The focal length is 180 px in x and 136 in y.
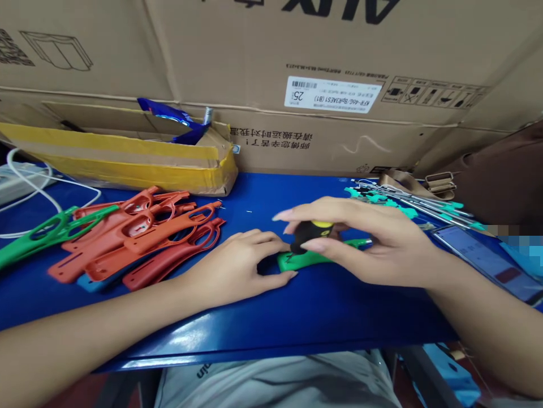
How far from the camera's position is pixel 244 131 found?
339mm

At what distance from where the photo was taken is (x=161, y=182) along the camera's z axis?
0.313m

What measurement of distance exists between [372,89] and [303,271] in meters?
0.375

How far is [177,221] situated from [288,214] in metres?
0.222

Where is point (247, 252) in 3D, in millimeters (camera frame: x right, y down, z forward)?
(-25, 71, 200)

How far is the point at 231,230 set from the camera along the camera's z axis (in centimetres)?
30.5

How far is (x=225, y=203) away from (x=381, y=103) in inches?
13.78

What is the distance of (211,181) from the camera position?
1.000 feet

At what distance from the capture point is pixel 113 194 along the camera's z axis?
0.357 meters

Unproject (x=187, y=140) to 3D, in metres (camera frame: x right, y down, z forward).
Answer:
(-0.114, -0.116, 0.256)

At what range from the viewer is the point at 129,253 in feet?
0.786

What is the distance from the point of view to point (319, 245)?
0.128m

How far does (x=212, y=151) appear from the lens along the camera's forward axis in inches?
9.84

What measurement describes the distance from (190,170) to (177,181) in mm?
46

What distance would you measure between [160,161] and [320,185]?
327 mm

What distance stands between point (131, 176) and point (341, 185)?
41.5cm

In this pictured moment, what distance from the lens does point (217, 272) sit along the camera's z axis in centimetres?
18.8

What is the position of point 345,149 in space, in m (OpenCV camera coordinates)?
(0.159, -0.152, 0.380)
